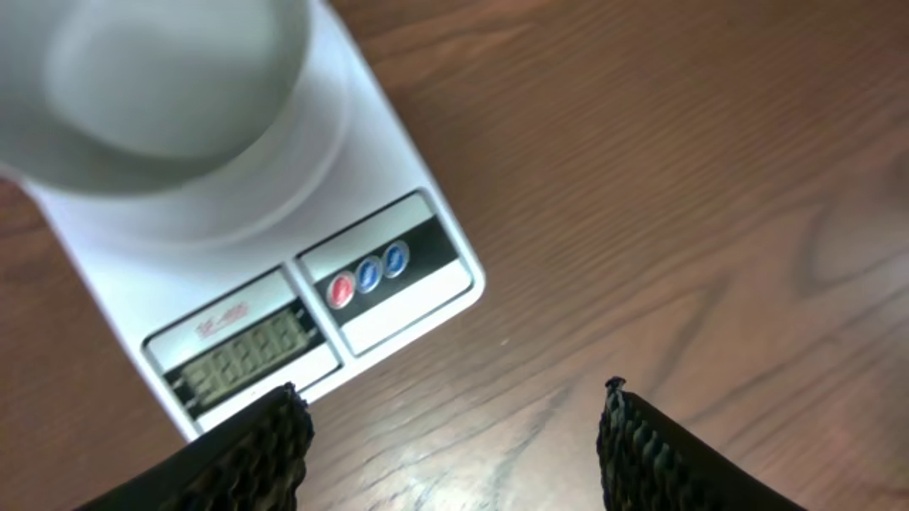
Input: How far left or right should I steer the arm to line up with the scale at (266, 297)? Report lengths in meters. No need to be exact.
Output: left by 0.08 meters
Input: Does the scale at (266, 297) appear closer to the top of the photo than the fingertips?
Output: yes
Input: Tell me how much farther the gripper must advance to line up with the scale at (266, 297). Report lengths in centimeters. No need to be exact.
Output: 11 centimeters
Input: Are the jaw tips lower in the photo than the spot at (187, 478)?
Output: no
